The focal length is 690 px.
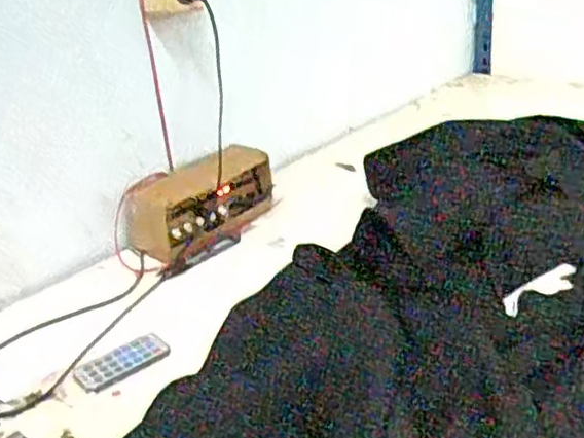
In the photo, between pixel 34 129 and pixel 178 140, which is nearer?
pixel 34 129

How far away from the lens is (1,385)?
61.6cm

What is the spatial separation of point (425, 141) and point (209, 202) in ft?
0.84

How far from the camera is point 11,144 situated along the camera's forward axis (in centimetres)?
67.5

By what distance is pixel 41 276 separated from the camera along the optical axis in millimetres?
791

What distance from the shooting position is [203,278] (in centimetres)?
75.5

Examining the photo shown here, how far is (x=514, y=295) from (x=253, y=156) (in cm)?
39.7

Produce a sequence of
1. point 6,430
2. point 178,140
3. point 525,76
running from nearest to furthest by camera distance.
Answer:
1. point 6,430
2. point 178,140
3. point 525,76

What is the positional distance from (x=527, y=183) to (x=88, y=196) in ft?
1.56

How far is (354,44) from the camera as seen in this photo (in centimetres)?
107.5

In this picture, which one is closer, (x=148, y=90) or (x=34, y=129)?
(x=34, y=129)

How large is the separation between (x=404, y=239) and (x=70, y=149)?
37.0 centimetres

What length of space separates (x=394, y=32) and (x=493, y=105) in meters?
0.22

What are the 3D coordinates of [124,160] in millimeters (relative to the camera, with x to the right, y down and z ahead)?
(-195, -68, 800)

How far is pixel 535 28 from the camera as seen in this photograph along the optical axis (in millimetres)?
1258

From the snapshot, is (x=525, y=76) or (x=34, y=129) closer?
(x=34, y=129)

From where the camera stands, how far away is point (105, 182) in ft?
2.60

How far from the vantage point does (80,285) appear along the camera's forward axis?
76.2 centimetres

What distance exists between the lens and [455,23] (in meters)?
1.29

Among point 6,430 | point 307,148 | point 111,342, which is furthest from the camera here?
point 307,148

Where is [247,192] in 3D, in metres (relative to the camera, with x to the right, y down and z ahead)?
(-0.056, -0.033, 0.864)

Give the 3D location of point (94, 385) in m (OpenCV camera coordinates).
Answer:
(-0.175, 0.147, 0.611)

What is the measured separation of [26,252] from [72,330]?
0.13m
